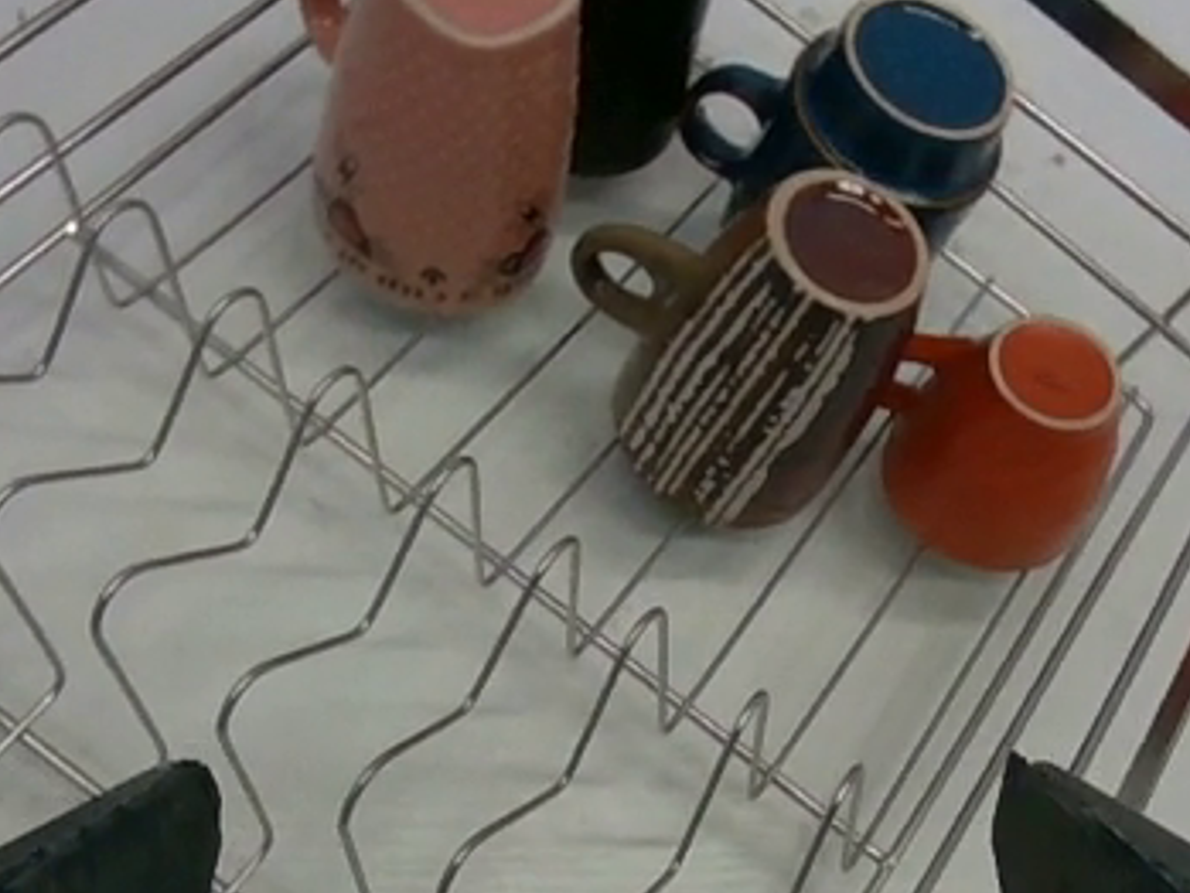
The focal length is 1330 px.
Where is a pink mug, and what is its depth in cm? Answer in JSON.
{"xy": [451, 107], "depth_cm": 30.6}
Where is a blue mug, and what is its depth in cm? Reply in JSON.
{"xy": [898, 97], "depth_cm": 34.0}
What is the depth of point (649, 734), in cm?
37.1
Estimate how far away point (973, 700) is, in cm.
40.7
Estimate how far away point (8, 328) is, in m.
0.359
